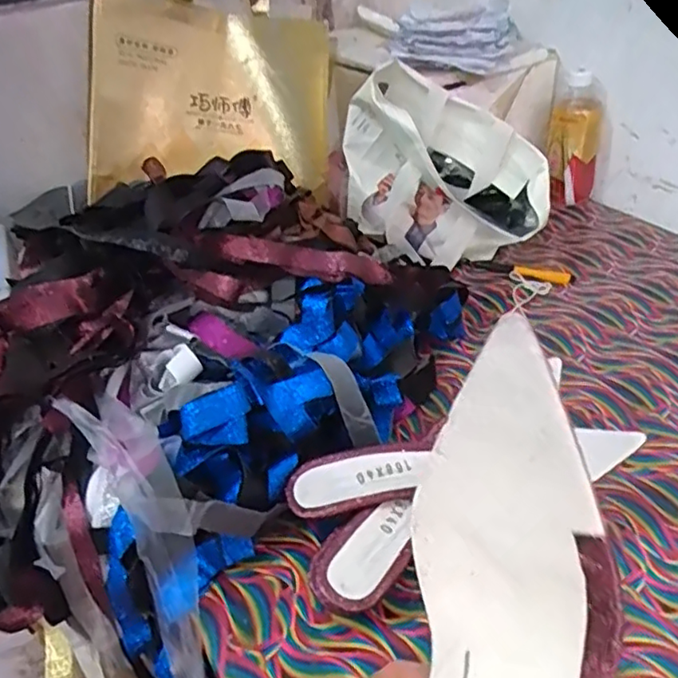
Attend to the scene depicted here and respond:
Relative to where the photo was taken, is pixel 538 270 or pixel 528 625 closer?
pixel 528 625

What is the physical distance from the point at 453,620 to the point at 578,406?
40.5cm

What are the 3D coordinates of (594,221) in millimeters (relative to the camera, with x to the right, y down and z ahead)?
(378, -174, 911)

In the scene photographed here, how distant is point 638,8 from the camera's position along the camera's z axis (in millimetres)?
817

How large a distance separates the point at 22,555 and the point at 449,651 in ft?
1.295

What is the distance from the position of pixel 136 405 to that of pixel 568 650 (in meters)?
0.385

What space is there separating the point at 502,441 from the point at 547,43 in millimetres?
906

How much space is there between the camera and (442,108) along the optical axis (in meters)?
0.781

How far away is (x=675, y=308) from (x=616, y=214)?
0.806 ft

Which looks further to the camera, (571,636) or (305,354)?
(305,354)

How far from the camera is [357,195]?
2.832ft

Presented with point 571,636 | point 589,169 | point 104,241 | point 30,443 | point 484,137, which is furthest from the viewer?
point 589,169

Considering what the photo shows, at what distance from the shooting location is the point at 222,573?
470mm

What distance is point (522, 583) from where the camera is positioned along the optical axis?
0.730 ft

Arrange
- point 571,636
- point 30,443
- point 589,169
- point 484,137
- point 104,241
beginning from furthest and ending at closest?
point 589,169 → point 484,137 → point 104,241 → point 30,443 → point 571,636

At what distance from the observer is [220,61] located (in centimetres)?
85.4

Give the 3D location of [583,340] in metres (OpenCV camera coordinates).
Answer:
(0.269, 0.001, 0.679)

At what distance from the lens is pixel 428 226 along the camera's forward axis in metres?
0.840

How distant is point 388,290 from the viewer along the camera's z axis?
0.640m

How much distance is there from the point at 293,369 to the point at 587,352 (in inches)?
13.09

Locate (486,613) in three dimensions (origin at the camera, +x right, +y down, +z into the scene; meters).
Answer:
(0.055, 0.102, 0.229)

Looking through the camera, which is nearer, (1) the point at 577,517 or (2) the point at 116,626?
(1) the point at 577,517

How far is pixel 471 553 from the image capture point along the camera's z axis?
0.774ft
